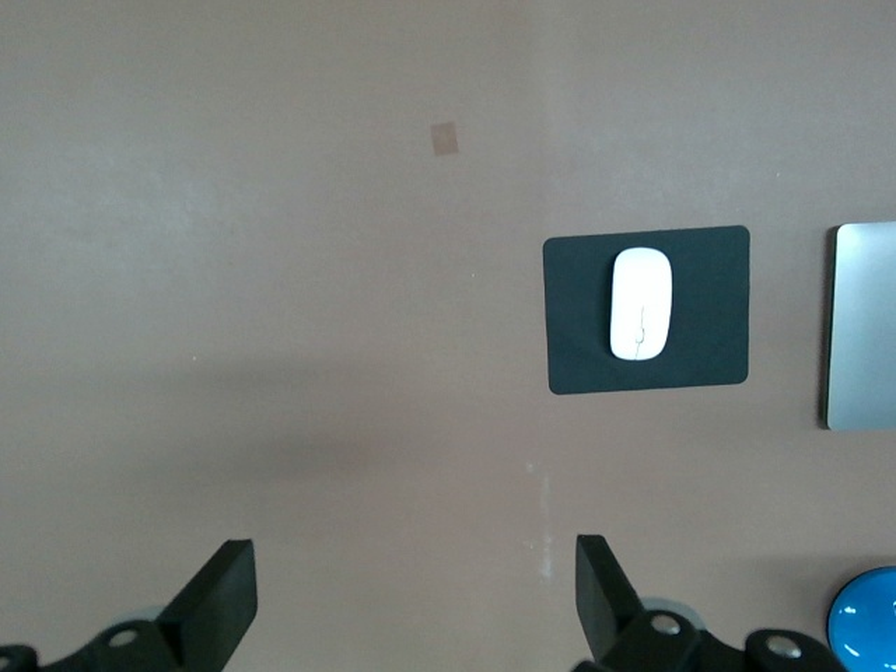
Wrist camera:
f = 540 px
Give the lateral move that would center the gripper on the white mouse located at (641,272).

right: 196 mm

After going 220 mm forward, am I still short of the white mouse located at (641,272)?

yes

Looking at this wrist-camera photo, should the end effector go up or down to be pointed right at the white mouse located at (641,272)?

up

